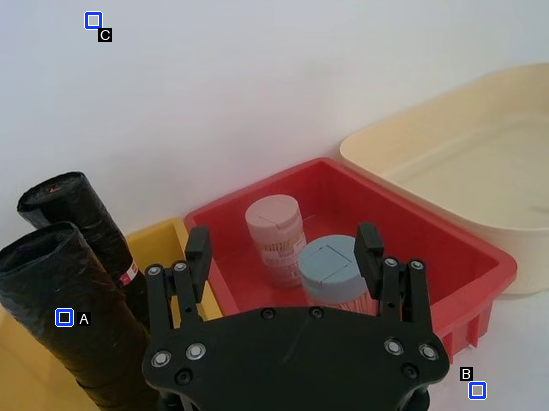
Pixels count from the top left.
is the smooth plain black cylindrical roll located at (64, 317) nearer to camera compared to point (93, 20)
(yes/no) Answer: yes
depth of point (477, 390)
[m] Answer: 0.205 m
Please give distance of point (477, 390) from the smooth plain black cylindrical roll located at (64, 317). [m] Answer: 0.241 m
